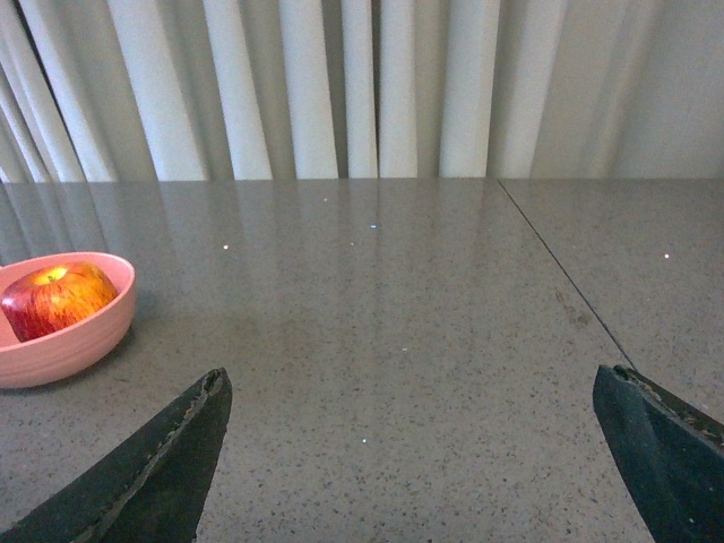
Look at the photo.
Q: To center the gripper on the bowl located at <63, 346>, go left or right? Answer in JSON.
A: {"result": "left"}
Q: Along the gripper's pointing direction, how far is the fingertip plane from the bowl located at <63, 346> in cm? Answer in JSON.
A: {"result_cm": 15.1}
